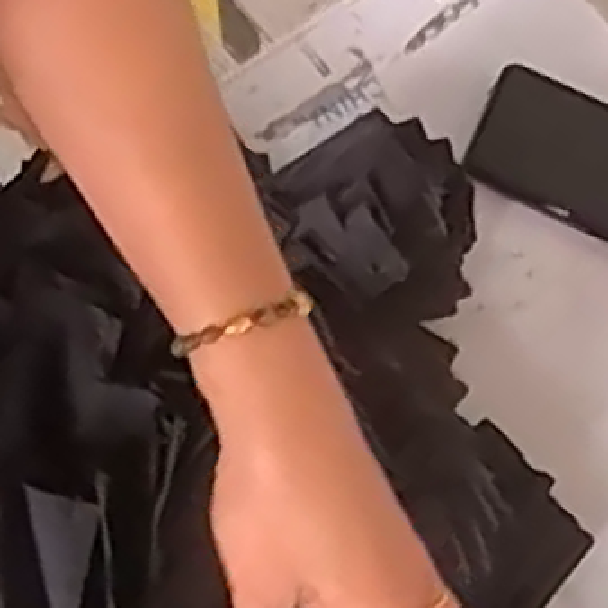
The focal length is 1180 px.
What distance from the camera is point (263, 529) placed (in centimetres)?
40.9

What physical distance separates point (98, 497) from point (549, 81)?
376 mm

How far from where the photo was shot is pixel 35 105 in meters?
0.398

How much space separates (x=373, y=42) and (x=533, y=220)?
0.144 meters

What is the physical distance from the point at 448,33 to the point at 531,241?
0.455 ft

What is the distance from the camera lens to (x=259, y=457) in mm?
403

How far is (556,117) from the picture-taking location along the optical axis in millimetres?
714

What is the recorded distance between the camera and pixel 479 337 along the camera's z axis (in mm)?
696

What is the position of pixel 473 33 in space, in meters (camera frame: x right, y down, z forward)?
(0.104, -0.167, 0.730)

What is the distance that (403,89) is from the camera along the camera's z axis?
28.31 inches

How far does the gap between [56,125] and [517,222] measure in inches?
14.42

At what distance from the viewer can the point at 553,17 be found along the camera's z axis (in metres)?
0.736

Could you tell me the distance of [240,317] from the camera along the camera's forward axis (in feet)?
1.310

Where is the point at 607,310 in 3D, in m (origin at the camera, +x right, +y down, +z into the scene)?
(0.171, 0.002, 0.701)

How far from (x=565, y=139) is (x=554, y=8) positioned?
0.297 ft

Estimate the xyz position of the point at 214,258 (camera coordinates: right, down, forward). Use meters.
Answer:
(-0.030, -0.016, 0.400)

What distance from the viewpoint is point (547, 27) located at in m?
0.729

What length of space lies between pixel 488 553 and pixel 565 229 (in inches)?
7.87
